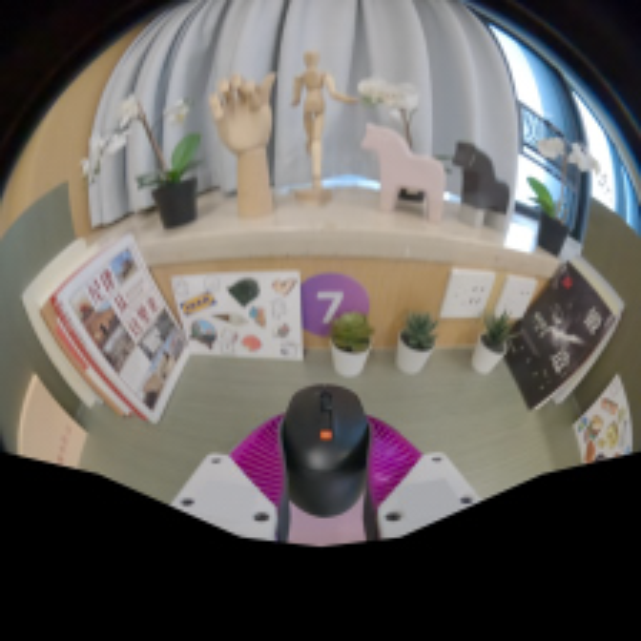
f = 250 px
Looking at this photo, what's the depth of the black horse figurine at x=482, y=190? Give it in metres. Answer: Around 0.314 m.
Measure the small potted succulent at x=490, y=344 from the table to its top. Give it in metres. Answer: I'd say 0.104 m.
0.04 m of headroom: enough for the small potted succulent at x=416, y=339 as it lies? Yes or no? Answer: no
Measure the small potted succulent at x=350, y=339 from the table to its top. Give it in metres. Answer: I'd say 0.092 m.
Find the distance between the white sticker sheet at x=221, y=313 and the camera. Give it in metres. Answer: That's 0.379 m.
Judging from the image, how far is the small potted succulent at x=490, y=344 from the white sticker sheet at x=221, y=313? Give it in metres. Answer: ~0.455 m
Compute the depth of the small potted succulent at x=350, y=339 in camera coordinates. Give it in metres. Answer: Maybe 0.356 m.
